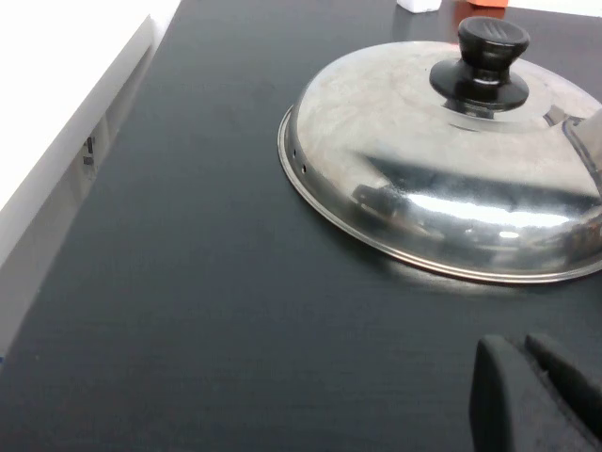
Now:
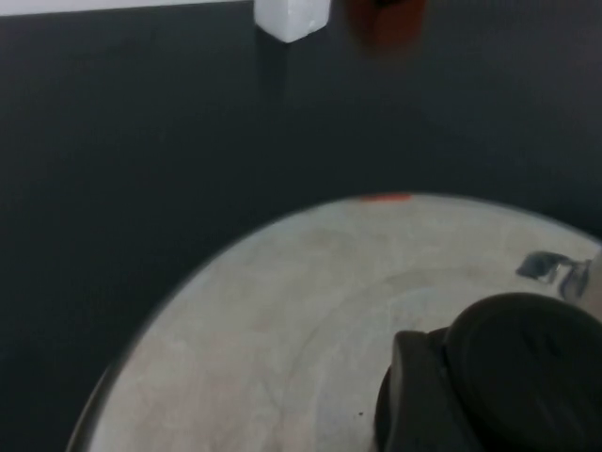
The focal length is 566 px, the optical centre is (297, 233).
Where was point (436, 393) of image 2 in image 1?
on the gripper
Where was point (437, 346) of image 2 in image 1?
on the gripper
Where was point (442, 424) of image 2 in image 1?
on the gripper
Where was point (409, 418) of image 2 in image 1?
on the gripper
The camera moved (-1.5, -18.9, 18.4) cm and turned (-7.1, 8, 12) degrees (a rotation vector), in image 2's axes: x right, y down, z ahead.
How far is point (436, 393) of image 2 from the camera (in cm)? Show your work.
In image 1: it moves with the camera, so can't triangulate
Depth ≈ 8.6 cm
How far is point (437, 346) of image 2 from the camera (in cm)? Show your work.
In image 1: it moves with the camera, so can't triangulate
Depth ≈ 10.3 cm
